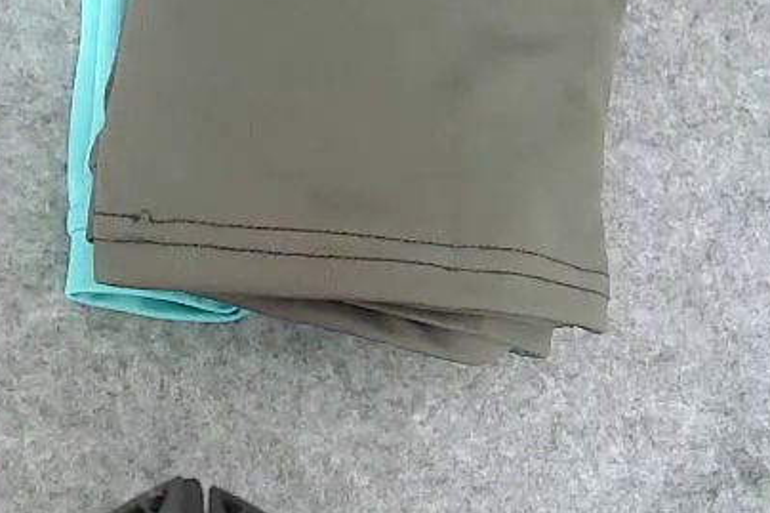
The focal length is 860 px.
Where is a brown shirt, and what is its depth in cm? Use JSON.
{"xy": [363, 100], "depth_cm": 24.0}
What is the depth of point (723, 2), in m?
0.33
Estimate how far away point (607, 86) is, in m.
0.27
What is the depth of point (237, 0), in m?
0.24
